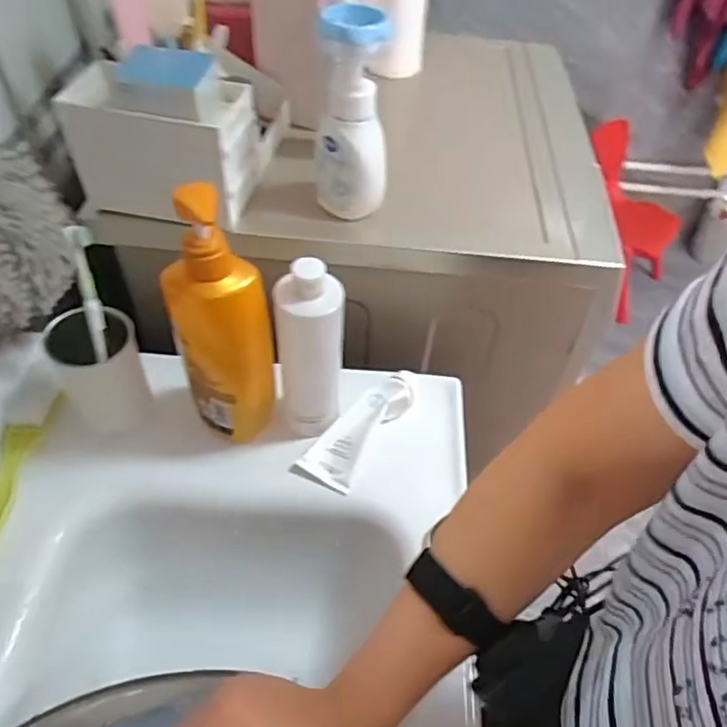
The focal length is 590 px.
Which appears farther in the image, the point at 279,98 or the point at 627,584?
the point at 279,98

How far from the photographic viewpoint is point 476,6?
5.619 ft

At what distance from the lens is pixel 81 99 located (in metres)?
0.585

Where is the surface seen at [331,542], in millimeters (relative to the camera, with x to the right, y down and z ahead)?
(-34, 188, 590)

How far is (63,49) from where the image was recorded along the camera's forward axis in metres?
0.788

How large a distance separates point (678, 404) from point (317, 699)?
0.252 metres

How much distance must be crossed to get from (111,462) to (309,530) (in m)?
0.209

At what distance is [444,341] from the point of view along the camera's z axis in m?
0.767

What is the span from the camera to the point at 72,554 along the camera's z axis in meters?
0.541

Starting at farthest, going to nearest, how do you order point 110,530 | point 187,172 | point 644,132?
point 644,132
point 187,172
point 110,530

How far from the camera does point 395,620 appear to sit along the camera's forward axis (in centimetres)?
33.8

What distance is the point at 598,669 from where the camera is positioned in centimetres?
35.5

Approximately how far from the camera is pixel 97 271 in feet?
2.298

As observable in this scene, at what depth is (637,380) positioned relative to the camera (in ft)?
0.977

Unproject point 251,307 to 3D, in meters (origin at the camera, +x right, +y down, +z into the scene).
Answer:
(-0.096, -0.045, 0.517)

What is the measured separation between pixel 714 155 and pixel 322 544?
2057 millimetres

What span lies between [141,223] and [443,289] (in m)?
0.344

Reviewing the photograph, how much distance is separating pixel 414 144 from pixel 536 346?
461 mm

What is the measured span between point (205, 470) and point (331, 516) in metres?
0.140

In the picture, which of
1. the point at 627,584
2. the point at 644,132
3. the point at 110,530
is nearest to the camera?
the point at 627,584

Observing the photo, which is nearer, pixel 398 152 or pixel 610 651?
pixel 610 651

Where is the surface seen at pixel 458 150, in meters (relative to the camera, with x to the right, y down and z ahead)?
(0.165, -0.361, 1.078)

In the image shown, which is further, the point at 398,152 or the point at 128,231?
the point at 398,152
